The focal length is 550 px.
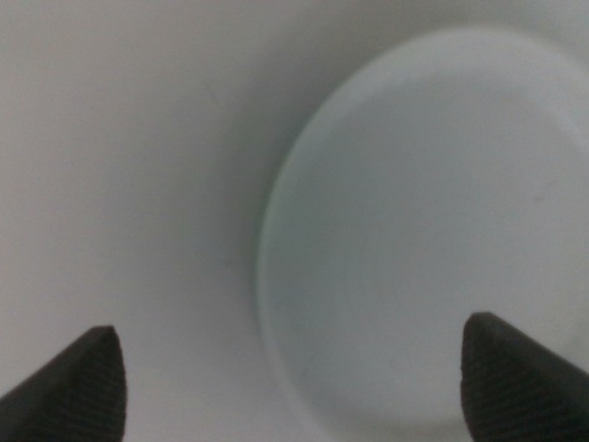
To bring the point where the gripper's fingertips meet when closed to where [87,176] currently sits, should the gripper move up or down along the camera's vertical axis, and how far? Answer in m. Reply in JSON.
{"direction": "up", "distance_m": 0.048}

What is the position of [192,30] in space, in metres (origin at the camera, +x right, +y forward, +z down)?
(-0.040, 0.217, -0.075)

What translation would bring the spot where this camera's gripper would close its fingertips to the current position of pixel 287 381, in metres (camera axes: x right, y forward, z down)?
(-0.003, 0.116, 0.037)

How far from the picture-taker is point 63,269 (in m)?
0.206

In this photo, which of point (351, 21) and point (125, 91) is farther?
point (351, 21)

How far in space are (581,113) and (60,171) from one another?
0.798ft

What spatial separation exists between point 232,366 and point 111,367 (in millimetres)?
121

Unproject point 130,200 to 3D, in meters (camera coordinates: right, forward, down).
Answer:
(-0.063, 0.212, -0.008)

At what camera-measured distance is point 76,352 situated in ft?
0.332

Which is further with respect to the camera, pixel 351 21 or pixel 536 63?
pixel 536 63

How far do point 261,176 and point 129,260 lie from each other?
0.063m

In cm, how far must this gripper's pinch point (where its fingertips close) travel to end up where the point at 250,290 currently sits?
11.1

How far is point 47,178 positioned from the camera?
7.97 inches

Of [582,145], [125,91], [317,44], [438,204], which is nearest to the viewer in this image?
[125,91]

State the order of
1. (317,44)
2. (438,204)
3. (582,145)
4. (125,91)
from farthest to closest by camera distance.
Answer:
(582,145), (438,204), (317,44), (125,91)

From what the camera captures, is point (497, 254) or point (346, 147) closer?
point (346, 147)

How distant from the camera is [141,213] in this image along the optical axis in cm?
21.4

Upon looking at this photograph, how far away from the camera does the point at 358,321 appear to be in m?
0.245

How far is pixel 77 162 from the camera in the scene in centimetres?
20.6

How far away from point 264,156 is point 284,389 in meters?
0.098

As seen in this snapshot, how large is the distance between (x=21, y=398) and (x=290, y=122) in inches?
6.53

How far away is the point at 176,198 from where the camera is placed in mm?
218

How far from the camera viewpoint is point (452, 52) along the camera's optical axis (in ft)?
0.835

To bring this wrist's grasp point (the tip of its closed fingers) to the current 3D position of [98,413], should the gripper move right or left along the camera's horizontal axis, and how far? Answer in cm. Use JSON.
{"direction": "left", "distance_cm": 3.7}

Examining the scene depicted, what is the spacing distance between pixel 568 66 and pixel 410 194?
10.7 centimetres

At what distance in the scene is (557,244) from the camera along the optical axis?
10.99 inches

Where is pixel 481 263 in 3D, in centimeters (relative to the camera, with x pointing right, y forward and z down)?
(8.8, 26.6, 2.0)
